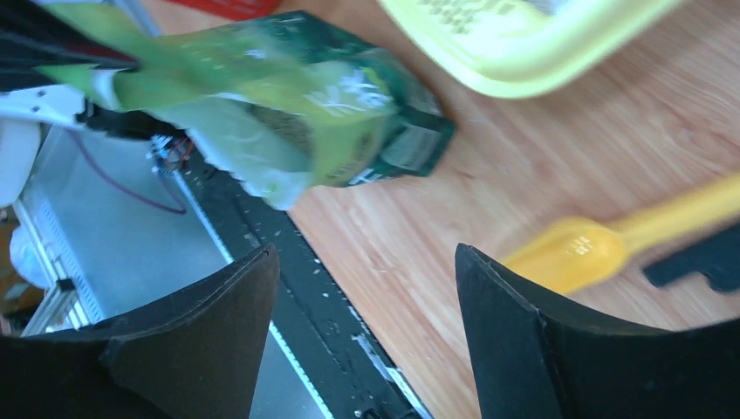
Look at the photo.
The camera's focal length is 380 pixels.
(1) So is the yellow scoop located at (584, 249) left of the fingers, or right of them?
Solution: right
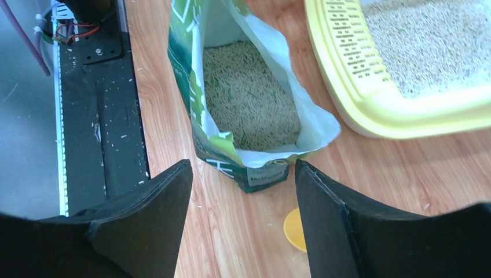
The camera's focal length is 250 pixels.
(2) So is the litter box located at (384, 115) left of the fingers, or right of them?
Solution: right
